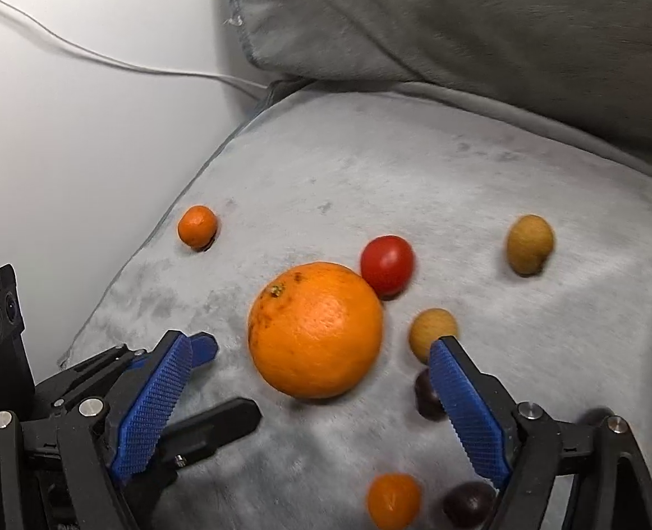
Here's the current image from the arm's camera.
depth from camera for the white desk at (23, 114)
(Unit: inches) Format: JSON
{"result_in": 8.1}
How far from the white desk at (23, 114) is the pale grey fleece blanket at (360, 160), in inches? Format: JSON
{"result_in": 12.5}
How far off is the red tomato at (387, 265) from whoever took this picture, in inches? Format: JSON
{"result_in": 7.2}
Tell me the distance from the camera to the spot at pixel (468, 378). (Unit: inches) Format: JSON
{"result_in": 3.5}
Could you estimate how far the small orange tomato at (393, 501) is from the camera, in inches? Format: JSON
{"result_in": 4.9}
If I'm looking through this camera, how far away is the large orange at (316, 329), in inches? Format: JSON
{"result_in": 5.9}
